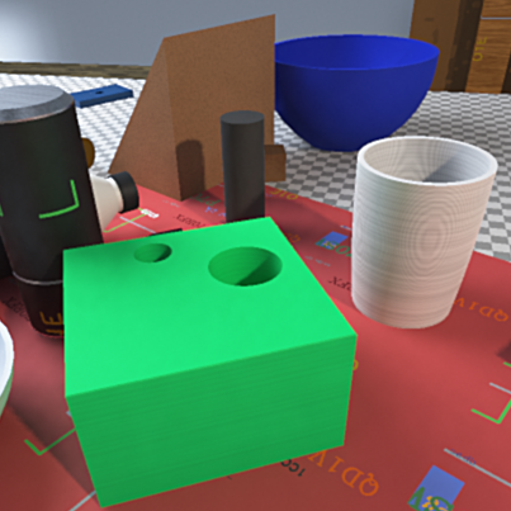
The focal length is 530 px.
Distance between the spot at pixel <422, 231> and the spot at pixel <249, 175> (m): 0.148
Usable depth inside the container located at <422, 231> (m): 0.090
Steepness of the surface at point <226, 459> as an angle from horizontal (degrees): 90
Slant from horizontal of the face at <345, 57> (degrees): 81
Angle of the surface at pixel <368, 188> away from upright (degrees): 0
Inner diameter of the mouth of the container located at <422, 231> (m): 0.065
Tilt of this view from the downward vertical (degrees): 59
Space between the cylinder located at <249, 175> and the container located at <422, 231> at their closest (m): 0.088
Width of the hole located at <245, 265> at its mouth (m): 0.035
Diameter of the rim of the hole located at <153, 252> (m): 0.019
